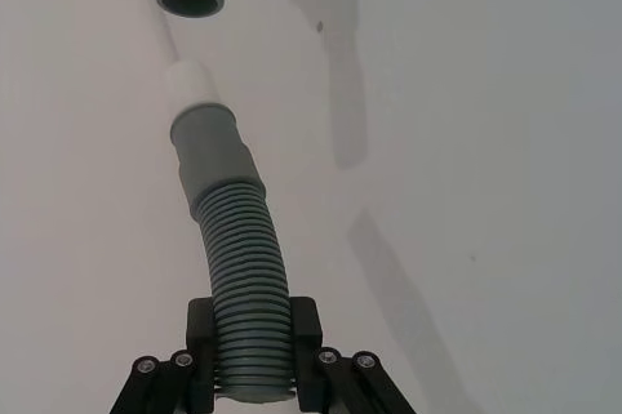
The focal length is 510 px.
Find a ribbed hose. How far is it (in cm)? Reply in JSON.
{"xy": [248, 281], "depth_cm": 16.2}
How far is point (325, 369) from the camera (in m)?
0.146
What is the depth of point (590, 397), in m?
0.186
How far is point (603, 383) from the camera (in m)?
0.183
